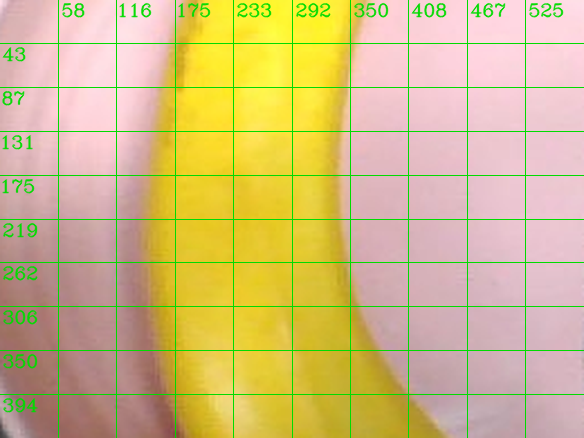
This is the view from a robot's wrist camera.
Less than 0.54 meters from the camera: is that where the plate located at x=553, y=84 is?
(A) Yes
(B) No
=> (A) Yes
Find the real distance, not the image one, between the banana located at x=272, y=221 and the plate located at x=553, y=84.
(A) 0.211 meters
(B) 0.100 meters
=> (B) 0.100 meters
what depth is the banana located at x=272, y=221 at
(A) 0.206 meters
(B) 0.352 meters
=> (A) 0.206 meters
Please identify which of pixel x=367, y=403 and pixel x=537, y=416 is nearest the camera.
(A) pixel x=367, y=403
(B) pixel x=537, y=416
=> (A) pixel x=367, y=403
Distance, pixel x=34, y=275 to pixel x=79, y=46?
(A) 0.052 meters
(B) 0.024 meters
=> (A) 0.052 meters
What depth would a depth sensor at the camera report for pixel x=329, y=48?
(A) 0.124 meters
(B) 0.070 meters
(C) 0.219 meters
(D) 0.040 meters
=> (C) 0.219 meters
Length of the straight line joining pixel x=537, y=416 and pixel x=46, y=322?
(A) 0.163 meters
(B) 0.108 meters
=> (B) 0.108 meters
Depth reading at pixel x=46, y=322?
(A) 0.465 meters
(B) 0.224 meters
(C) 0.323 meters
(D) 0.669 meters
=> (B) 0.224 meters
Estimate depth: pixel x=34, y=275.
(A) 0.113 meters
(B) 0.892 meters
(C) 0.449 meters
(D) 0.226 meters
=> (D) 0.226 meters
